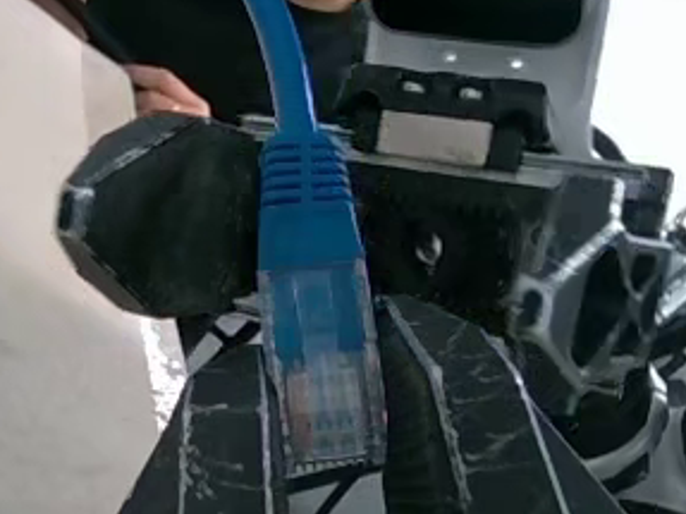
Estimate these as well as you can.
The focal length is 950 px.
how far away is the spot at (87, 240) from the camera in this shot
113 mm
The spot at (362, 280) or the spot at (89, 80), farther from camera?
The spot at (89, 80)
When you look at this photo, can you tell me which of the two, the spot at (460, 443) or the spot at (29, 326), is positioned farther away from the camera that took it?
The spot at (29, 326)
Find the real distance, not the image one, between the spot at (29, 326) and the spot at (460, 443).
275 mm
